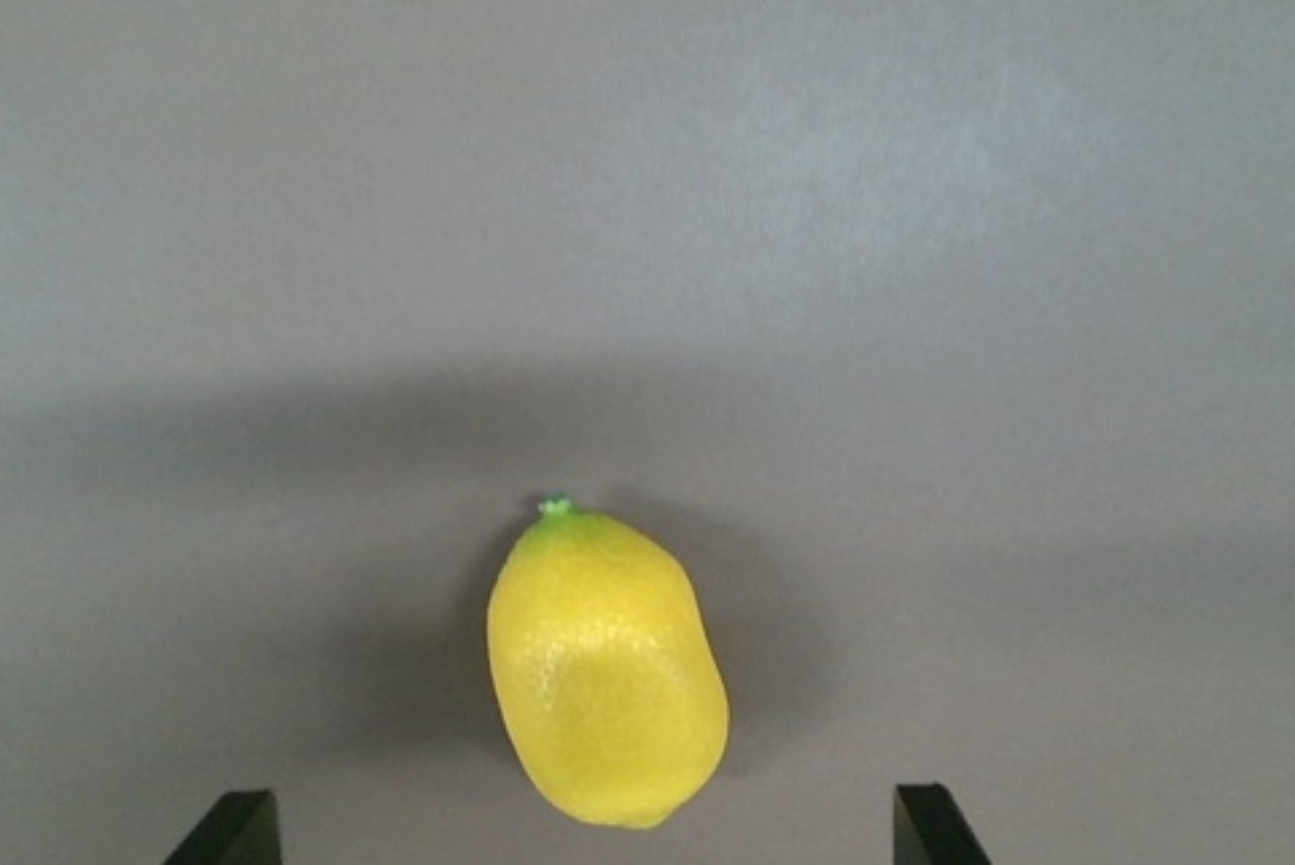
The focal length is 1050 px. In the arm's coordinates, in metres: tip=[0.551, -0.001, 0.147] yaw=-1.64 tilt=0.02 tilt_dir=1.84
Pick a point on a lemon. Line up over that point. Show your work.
Lemon: pixel (612, 701)
Where the gripper would land: (620, 608)
Offset right in the image ≈ -0.002 m
Offset up in the image ≈ -0.022 m
Image right, in the arm's axes = (cos(yaw), sin(yaw)) = (cos(-1.64), sin(-1.64)) = (-0.069, -0.998)
Image up, in the arm's axes = (-sin(yaw), cos(yaw)) = (0.998, -0.069)
Move = offset right * image right + offset up * image up = -0.002 * (-0.069, -0.998) + (-0.022) * (0.998, -0.069) = (-0.022, 0.004) m
Goal = tip + move = (0.551, -0.001) + (-0.022, 0.004) = (0.529, 0.003) m
Length of the move = sqrt((-0.022)^2 + 0.004^2) = 0.022 m
Already lined up (within 0.02 m)? 0.022 >= 0.02, so no
